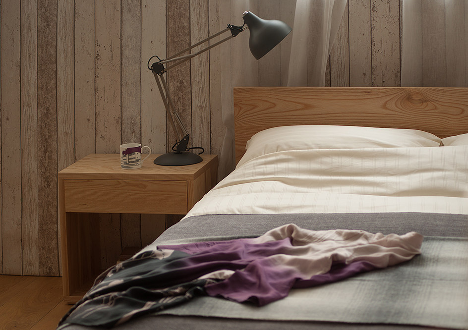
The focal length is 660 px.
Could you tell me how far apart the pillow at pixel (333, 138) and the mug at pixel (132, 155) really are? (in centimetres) about 71.5 centimetres
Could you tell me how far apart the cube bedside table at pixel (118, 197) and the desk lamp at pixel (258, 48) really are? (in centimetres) about 70.5 centimetres
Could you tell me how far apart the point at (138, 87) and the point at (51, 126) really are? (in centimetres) about 38.8 centimetres
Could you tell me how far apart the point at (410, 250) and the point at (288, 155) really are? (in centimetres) about 62.4 centimetres
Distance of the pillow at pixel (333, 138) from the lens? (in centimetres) about 207.9 centimetres
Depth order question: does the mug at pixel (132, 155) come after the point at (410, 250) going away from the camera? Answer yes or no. yes
